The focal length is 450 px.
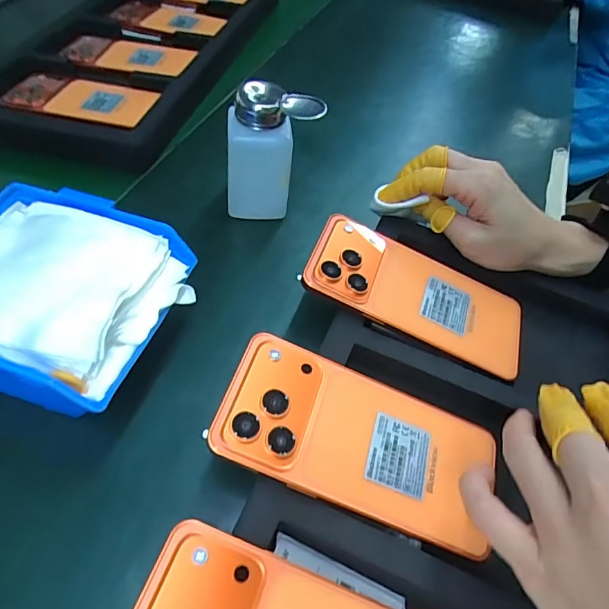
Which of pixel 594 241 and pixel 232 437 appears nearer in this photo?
pixel 232 437

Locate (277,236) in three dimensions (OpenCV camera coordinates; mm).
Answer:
(-24, -59, 392)

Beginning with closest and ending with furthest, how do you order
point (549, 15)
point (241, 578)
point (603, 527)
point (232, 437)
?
point (603, 527) < point (241, 578) < point (232, 437) < point (549, 15)

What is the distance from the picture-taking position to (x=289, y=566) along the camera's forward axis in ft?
0.693

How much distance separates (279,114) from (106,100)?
242 mm

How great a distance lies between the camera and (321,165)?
452mm

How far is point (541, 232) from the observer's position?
331mm

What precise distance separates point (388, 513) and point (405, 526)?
1.1 centimetres

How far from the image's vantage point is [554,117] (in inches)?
35.86

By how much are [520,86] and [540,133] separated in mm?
152

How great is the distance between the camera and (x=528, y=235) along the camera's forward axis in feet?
1.073

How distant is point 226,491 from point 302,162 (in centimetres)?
30.9

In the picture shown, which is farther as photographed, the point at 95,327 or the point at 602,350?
the point at 602,350

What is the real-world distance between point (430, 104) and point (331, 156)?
261mm

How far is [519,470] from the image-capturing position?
197 mm

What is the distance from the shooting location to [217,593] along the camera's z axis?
19.8 cm

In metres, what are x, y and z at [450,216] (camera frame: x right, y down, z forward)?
(0.111, -0.067, 0.344)

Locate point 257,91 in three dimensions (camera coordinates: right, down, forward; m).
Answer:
(-0.034, -0.157, 0.331)

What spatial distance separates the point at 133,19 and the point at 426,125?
1.378 feet

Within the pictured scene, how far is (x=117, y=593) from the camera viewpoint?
0.751 ft

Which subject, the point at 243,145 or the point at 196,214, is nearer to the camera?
the point at 243,145

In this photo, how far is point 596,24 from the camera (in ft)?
2.498

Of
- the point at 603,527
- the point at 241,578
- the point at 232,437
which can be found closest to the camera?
the point at 603,527
